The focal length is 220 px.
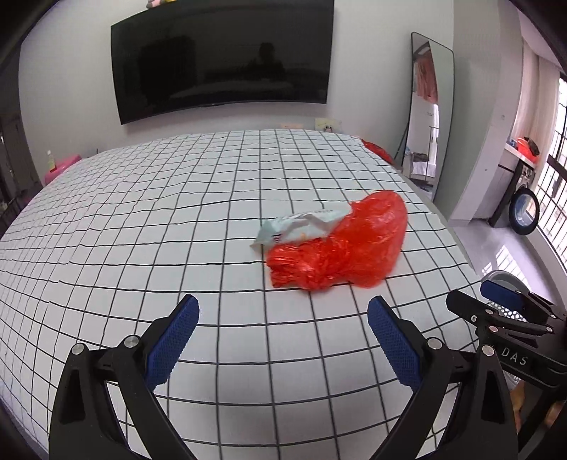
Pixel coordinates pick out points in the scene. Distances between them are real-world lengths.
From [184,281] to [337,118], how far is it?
1.444 m

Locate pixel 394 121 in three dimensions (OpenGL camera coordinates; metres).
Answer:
(0.810, 0.845, -1.272)

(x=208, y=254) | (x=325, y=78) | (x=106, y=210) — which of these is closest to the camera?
(x=208, y=254)

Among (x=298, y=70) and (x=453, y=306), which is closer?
(x=453, y=306)

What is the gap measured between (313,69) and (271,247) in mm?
1297

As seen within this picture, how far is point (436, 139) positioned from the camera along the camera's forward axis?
1.214 metres

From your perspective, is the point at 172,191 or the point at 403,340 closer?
the point at 403,340

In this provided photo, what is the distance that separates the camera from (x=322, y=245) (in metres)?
0.208

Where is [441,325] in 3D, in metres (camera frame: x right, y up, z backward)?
(0.179, -0.100, -0.184)

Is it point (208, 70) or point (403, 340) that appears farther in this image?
point (208, 70)

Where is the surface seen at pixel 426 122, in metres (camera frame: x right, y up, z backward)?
(1.023, 0.822, -1.140)

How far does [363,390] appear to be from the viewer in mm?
145

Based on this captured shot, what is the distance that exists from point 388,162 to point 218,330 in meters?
1.524

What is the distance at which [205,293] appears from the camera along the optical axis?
214 mm

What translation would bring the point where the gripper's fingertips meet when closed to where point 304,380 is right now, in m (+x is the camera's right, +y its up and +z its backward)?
(0.018, -0.087, -0.024)

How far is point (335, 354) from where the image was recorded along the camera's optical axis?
173 mm

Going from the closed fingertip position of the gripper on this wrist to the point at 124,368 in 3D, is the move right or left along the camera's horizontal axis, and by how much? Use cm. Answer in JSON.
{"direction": "left", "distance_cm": 5.2}

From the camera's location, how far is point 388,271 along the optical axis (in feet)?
0.720

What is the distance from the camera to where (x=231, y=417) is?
12.6 cm

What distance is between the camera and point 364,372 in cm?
15.8

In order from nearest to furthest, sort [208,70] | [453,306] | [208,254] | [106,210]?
[453,306] → [208,254] → [106,210] → [208,70]

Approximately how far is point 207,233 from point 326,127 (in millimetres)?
1313

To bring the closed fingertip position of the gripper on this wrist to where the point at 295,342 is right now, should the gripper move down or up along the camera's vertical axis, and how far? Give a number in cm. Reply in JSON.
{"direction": "down", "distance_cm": 6.1}

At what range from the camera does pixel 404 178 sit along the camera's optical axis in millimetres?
434

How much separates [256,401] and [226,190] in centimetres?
31.4

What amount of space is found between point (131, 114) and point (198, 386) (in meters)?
1.611

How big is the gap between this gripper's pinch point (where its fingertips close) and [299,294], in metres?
0.094
